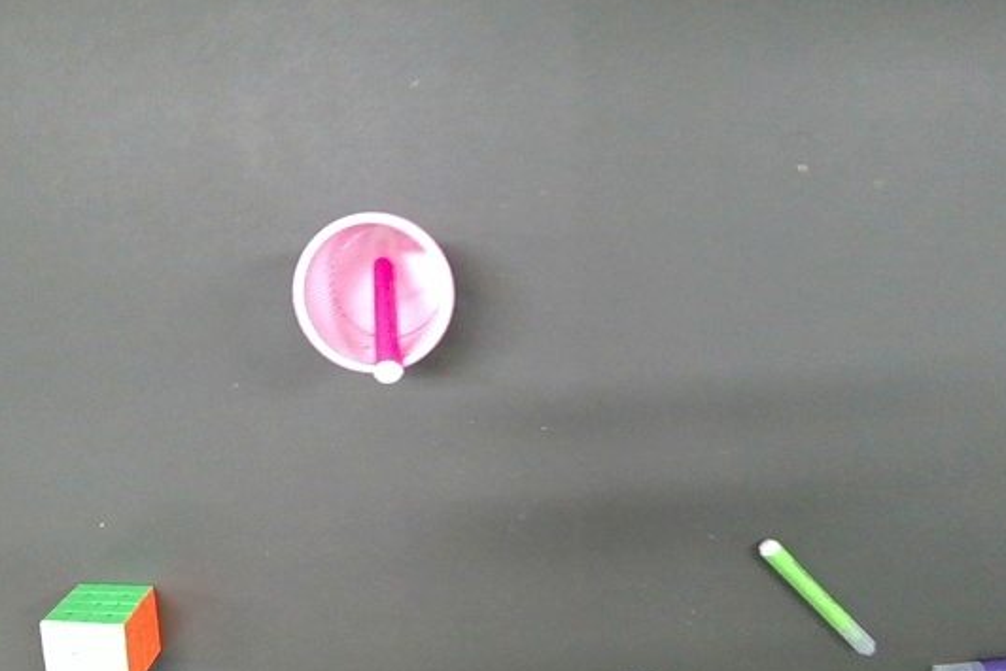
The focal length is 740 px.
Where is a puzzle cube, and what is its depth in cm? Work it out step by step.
Position in the image: (101, 636)
Edges: (40, 637), (161, 641)
Apparent size = sqrt((161 - 40)^2 + (641 - 637)^2) = 121 px
True size ≈ 8.7 cm
Distance from the camera = focal length * true size / apparent size = 740 * 8.7 / 121 = 53.2 cm
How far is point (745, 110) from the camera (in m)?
0.476
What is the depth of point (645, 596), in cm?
57.8
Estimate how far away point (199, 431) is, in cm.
54.0
